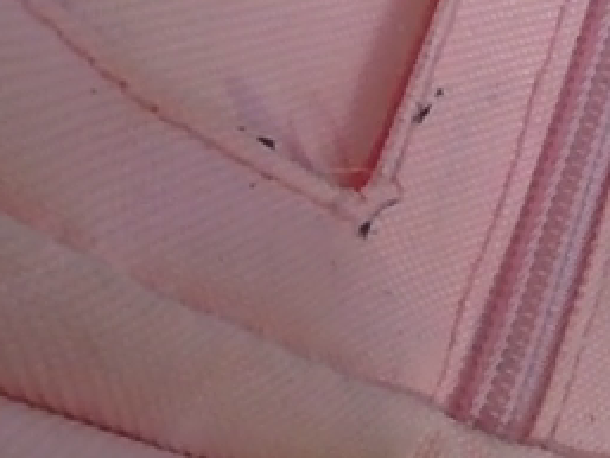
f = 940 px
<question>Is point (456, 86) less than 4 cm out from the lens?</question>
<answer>No</answer>
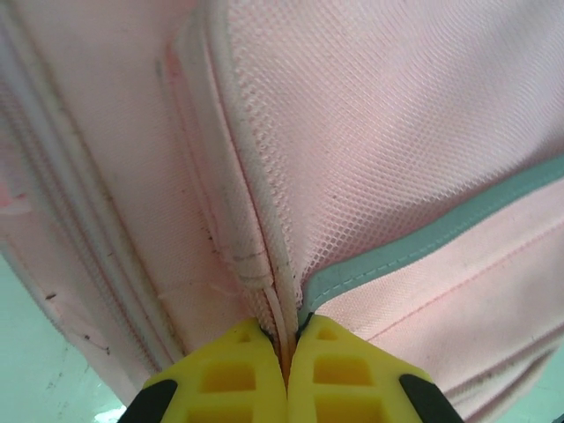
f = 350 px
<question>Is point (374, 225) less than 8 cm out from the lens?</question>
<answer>No</answer>
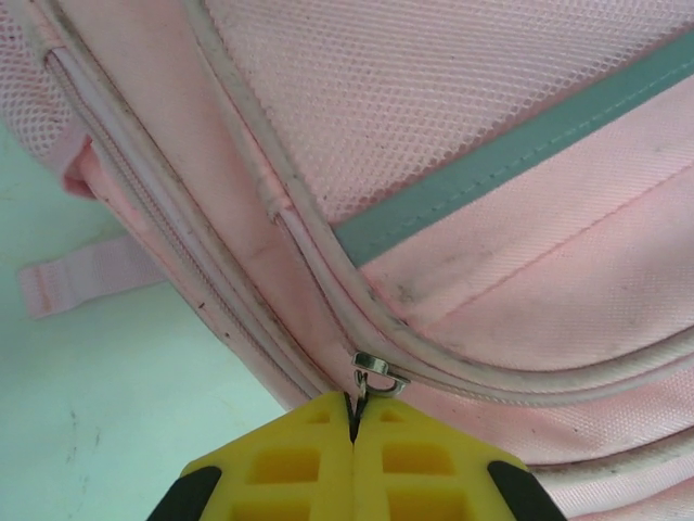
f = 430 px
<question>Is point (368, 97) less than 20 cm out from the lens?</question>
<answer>Yes</answer>
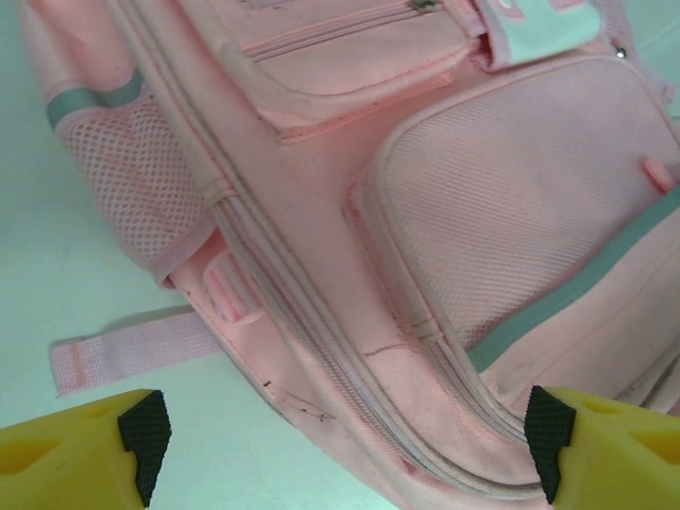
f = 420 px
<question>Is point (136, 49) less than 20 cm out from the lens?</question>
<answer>Yes</answer>
